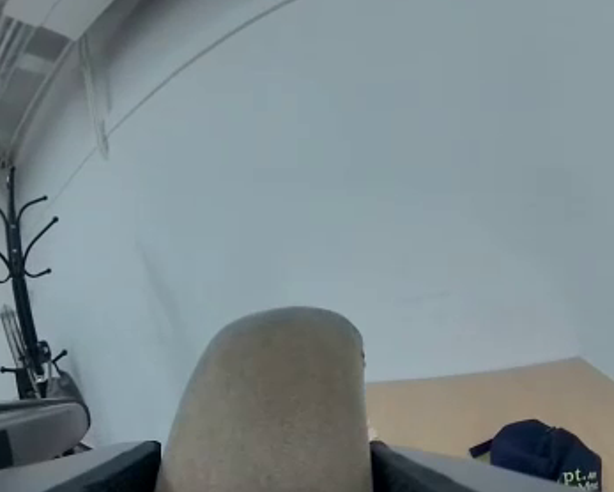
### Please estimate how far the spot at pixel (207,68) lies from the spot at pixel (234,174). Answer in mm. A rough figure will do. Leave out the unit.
578

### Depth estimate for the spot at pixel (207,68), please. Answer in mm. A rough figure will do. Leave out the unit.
1126

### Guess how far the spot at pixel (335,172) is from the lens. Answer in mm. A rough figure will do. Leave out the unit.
898

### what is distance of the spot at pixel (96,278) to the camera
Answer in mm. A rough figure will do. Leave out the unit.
1368

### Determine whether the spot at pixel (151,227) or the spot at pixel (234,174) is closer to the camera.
spot at pixel (234,174)

